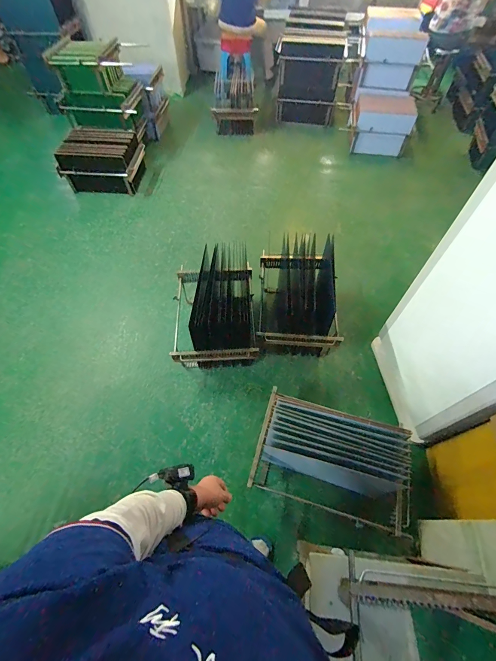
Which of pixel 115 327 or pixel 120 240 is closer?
pixel 115 327

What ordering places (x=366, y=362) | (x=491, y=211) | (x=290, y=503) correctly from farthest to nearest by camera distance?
(x=366, y=362) → (x=290, y=503) → (x=491, y=211)

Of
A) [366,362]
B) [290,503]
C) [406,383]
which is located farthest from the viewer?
[366,362]

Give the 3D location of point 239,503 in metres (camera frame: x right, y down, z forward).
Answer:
(-0.037, 0.748, 1.325)

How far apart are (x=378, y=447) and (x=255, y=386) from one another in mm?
640

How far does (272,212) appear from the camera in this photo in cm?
218.1

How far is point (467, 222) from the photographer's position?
994 millimetres

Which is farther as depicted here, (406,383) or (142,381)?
(142,381)

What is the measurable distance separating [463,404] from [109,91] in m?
2.75

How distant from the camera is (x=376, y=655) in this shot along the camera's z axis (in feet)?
2.35

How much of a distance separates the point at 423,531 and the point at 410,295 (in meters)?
0.92

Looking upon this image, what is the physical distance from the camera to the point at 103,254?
6.821 feet

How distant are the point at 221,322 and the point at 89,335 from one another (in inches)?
34.41

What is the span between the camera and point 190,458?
4.634 ft

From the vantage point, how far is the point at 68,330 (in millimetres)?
1832

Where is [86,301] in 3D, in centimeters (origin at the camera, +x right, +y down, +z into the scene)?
(-101.0, -17.9, 191.7)

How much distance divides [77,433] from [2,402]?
458mm

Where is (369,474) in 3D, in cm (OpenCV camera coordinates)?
(47.5, 56.5, 120.2)

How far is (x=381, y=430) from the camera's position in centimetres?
118.0

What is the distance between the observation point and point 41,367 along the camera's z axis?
1.70 metres

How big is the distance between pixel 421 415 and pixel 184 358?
1089mm

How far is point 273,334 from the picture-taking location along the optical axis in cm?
150.3

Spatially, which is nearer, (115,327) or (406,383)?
(406,383)
